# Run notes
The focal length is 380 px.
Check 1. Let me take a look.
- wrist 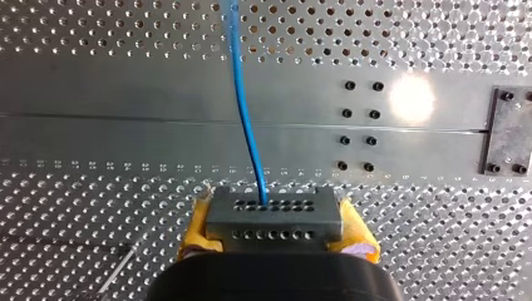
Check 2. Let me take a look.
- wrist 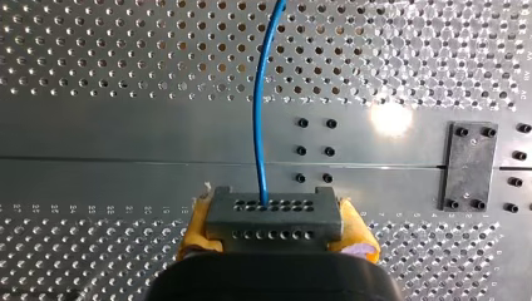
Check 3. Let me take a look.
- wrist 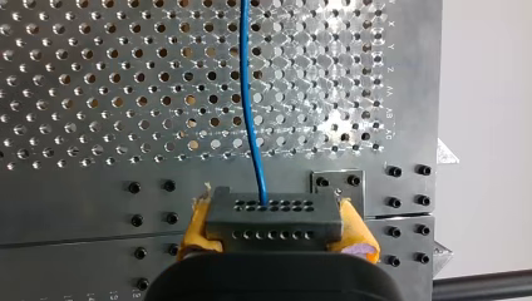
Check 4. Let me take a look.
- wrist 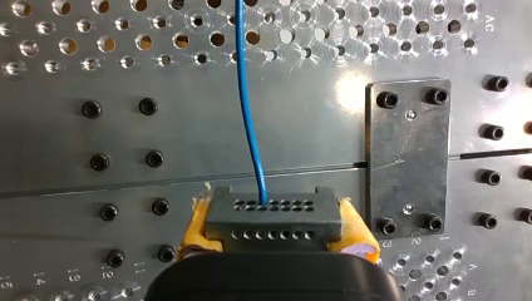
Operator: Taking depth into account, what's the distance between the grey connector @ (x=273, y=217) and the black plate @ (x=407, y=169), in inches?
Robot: It's about 6 inches.
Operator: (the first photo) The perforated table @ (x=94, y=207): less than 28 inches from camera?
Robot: yep
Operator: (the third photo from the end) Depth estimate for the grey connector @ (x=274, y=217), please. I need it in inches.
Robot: The camera is 4 inches from the grey connector @ (x=274, y=217).
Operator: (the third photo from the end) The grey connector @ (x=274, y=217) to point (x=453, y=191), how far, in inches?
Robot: 14 inches or so.
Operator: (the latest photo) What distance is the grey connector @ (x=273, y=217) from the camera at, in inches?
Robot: The grey connector @ (x=273, y=217) sits about 4 inches away.
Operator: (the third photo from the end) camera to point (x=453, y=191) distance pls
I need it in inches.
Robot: It's about 17 inches away.
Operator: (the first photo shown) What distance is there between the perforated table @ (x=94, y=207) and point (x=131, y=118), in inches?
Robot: Around 5 inches.
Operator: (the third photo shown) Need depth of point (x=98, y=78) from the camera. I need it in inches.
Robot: Point (x=98, y=78) sits about 12 inches away.
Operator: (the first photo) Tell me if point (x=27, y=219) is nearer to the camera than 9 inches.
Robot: nope
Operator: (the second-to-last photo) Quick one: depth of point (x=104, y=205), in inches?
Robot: Looks like 13 inches.
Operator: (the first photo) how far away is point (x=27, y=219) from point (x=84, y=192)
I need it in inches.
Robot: That's roughly 3 inches.
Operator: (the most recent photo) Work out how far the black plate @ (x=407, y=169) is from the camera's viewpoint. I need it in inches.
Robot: About 9 inches from the camera.
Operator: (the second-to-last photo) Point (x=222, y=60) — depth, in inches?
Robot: Maybe 13 inches.
